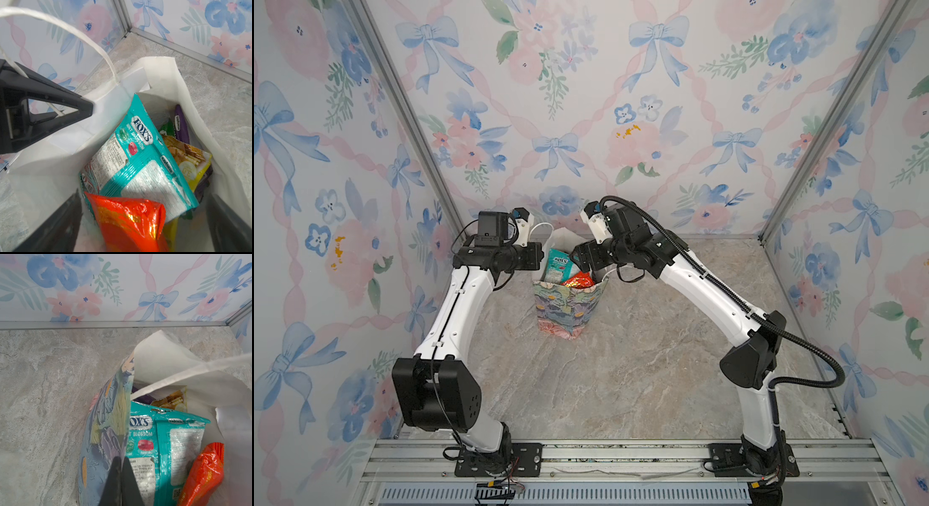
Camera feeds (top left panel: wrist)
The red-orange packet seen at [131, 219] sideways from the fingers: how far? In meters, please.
0.012 meters left
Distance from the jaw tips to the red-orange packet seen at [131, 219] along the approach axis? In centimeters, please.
3.3 centimeters
